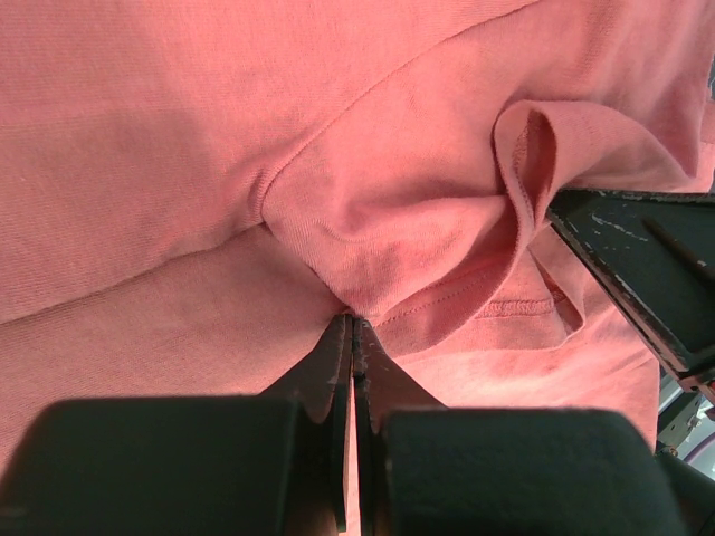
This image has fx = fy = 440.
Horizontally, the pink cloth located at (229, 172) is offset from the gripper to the left.
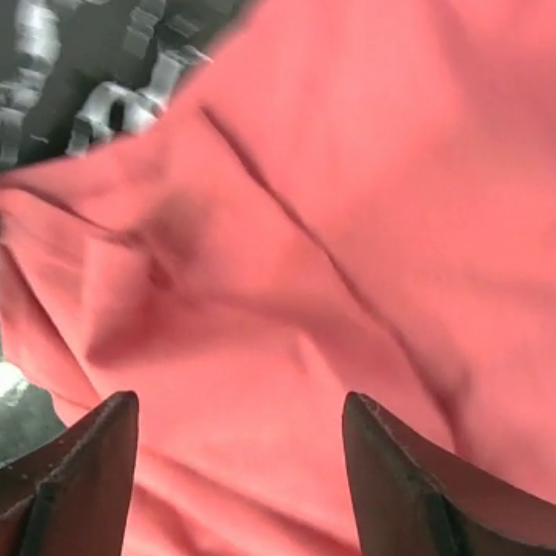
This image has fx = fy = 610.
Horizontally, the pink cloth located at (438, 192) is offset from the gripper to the right.
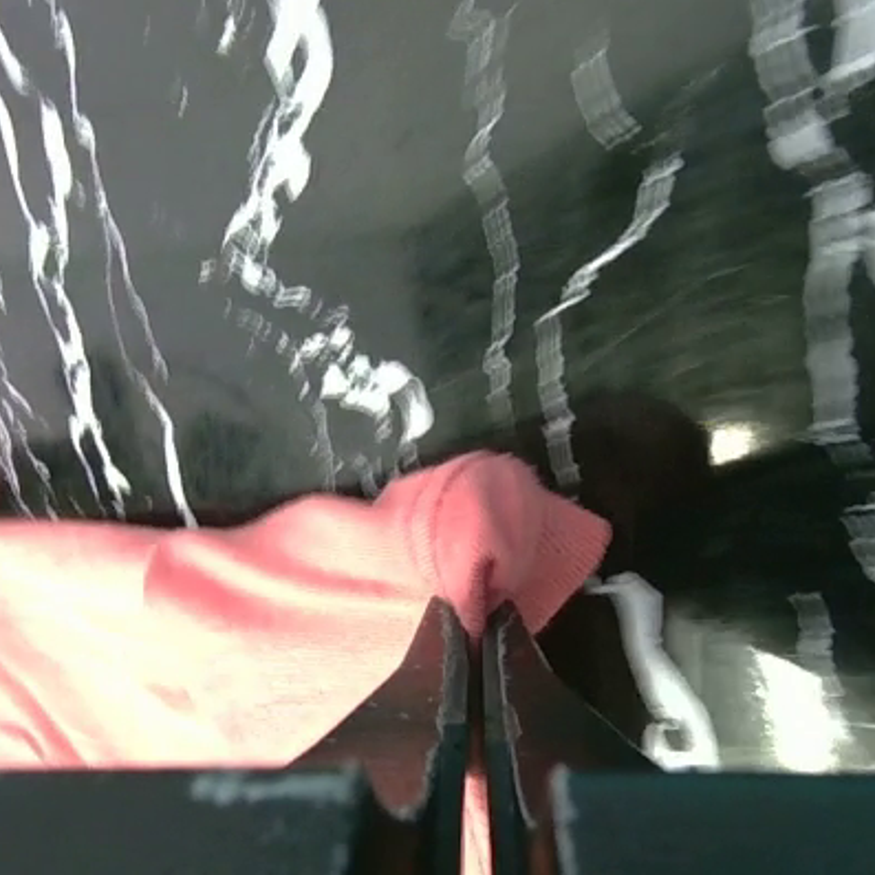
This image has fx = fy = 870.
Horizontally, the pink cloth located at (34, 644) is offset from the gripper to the left.
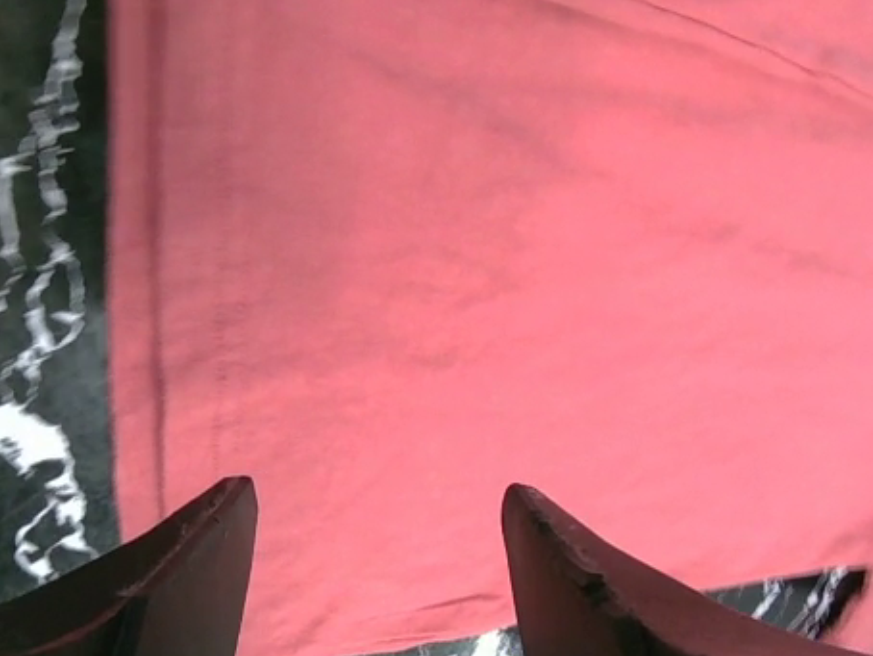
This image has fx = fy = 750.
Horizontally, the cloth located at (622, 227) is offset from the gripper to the right.
